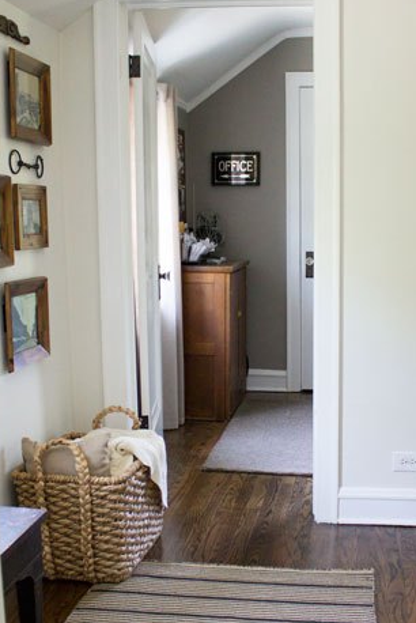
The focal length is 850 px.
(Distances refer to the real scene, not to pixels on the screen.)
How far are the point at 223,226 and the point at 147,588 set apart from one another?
11.6 ft

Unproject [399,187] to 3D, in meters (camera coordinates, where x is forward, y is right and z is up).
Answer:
(3.29, 0.74, 0.48)

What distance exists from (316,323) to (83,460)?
1121 mm

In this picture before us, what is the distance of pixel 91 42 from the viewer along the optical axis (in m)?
3.35

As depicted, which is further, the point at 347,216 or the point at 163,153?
the point at 163,153

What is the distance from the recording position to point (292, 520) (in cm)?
348

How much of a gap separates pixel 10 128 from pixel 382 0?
1.48 m

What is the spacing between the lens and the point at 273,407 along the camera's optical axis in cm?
549

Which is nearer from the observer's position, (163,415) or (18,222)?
(18,222)

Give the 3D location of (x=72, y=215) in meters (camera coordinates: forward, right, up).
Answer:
(3.41, -0.54, 0.38)

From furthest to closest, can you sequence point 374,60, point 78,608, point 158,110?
point 158,110
point 374,60
point 78,608

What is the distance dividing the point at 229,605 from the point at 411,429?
1.11m

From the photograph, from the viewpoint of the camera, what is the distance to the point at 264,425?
16.5 ft

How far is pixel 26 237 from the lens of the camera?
9.78 feet

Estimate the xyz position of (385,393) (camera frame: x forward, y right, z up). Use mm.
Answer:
(3380, 715, -331)

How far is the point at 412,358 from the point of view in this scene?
11.0 ft

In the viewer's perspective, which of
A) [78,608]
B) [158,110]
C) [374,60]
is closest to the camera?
[78,608]

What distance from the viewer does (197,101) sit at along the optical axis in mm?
5901

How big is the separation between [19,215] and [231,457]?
1.95m

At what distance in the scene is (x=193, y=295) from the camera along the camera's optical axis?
5127 millimetres

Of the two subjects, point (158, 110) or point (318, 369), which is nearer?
point (318, 369)

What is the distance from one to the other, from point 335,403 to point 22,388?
1.23 meters

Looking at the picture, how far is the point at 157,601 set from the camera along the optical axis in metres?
2.75
